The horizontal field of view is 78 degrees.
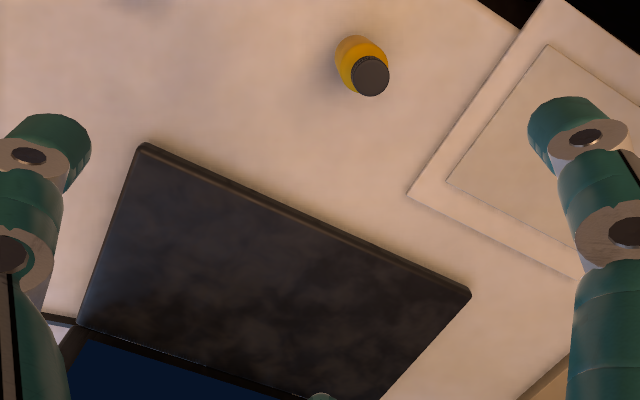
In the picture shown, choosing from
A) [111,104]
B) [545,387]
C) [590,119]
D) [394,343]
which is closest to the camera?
[590,119]

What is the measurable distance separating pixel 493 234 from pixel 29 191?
0.536m

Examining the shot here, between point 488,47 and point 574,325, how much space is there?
431 millimetres

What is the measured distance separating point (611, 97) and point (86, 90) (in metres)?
0.579

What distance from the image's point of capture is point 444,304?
1.843 feet

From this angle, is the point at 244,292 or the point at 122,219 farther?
the point at 244,292

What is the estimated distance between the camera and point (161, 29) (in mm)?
409

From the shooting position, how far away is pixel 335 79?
1.436 ft

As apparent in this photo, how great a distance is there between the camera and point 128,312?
21.60 inches

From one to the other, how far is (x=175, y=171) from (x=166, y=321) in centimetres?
23.3

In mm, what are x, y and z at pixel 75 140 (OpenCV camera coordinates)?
(-65, -16, 105)

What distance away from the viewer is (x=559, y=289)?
58.9cm

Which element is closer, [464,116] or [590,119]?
[590,119]

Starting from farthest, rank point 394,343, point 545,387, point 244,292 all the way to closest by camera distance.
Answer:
point 545,387 → point 394,343 → point 244,292

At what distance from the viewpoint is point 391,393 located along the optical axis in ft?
2.245

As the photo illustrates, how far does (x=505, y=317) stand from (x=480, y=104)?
34.7 centimetres

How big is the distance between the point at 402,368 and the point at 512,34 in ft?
1.594

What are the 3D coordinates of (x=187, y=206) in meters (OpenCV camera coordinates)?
(-0.158, 0.008, 0.476)

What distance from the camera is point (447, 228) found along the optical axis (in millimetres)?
533

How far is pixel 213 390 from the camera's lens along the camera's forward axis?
1.850ft

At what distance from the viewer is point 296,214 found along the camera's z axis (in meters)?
0.493

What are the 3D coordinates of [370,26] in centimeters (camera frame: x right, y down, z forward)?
(5.2, -18.0, 41.4)
